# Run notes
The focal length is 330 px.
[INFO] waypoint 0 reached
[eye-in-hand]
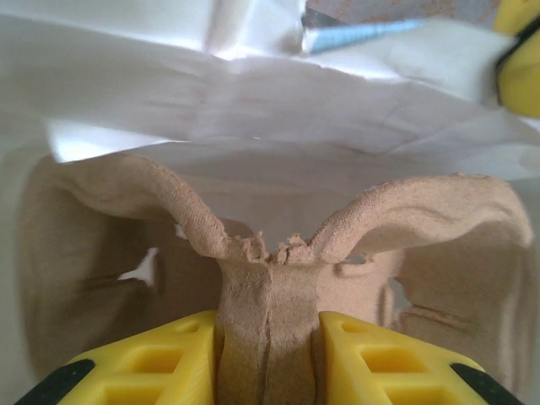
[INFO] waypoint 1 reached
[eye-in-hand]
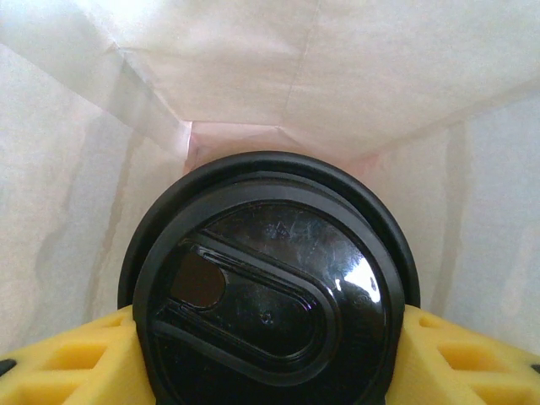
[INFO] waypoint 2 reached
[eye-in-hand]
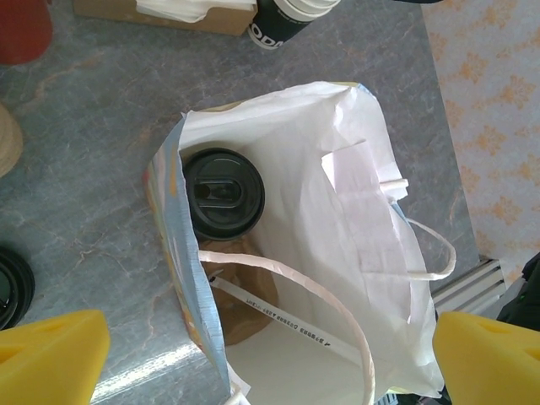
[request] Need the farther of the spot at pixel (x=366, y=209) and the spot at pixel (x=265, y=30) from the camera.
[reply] In this photo, of the spot at pixel (x=366, y=209) and the spot at pixel (x=265, y=30), the more distant one is the spot at pixel (x=265, y=30).
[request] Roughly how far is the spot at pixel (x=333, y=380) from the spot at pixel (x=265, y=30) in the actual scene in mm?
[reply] The vector from the spot at pixel (x=333, y=380) to the spot at pixel (x=265, y=30) has a length of 409 millimetres.
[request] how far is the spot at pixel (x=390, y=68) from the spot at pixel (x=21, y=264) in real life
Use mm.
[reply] In the real scene, the spot at pixel (x=21, y=264) and the spot at pixel (x=390, y=68) are separated by 604 millimetres, point to point.
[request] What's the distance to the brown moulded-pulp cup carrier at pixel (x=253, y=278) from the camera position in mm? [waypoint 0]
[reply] Measured from the camera, the brown moulded-pulp cup carrier at pixel (x=253, y=278) is 76 millimetres away.
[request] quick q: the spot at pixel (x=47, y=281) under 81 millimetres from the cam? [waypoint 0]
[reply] no
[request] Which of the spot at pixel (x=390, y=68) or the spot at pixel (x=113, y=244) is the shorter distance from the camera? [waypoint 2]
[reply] For the spot at pixel (x=390, y=68) versus the spot at pixel (x=113, y=244), closer to the camera is the spot at pixel (x=113, y=244).
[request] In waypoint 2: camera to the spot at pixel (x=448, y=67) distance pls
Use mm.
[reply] The spot at pixel (x=448, y=67) is at a depth of 671 millimetres.
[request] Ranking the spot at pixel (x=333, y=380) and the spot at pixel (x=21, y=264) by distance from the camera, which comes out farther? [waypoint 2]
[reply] Comparing the spot at pixel (x=21, y=264) and the spot at pixel (x=333, y=380), the more distant object is the spot at pixel (x=21, y=264).
